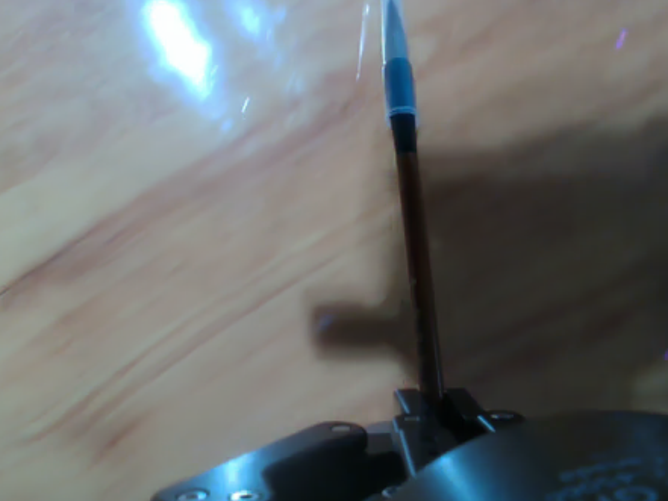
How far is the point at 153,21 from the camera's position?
1.001 ft

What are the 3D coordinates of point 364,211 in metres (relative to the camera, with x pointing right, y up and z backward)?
(0.015, 0.019, -0.330)

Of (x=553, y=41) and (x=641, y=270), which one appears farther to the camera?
(x=641, y=270)

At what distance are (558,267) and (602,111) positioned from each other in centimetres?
7.7

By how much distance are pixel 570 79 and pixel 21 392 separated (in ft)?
1.009

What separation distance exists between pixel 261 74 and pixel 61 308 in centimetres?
14.9

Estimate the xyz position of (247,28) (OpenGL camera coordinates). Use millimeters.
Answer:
(-39, 100, -308)

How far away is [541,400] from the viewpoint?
1.179ft

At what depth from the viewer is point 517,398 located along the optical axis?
358mm

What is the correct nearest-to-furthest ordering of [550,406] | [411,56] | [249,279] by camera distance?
[411,56]
[249,279]
[550,406]

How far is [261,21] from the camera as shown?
308 mm

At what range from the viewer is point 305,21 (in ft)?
1.013

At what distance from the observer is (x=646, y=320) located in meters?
0.351

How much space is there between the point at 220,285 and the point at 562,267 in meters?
0.169

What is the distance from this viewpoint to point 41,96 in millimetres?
310

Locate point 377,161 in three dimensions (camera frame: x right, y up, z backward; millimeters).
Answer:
(21, 42, -325)

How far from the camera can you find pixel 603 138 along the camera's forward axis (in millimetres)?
328

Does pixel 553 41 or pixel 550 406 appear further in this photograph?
pixel 550 406

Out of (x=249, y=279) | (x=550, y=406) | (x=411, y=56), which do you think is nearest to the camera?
(x=411, y=56)

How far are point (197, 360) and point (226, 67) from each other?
14.5 centimetres

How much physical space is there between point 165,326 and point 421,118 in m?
0.160

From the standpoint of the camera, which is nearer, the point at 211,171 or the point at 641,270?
the point at 211,171

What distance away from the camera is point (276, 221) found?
0.329 meters
